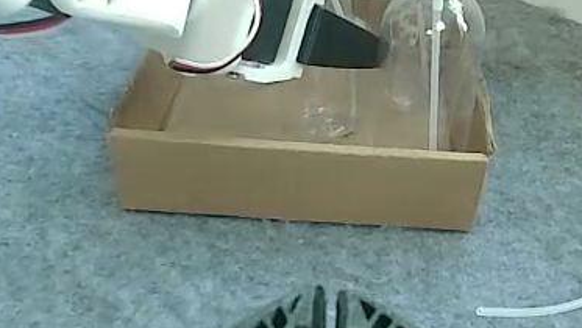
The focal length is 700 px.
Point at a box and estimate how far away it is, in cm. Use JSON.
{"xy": [175, 164], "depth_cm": 28.0}
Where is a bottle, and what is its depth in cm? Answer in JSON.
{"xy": [434, 21], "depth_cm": 26.8}
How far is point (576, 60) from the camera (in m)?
0.441
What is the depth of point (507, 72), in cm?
42.1
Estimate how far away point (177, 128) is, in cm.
34.5
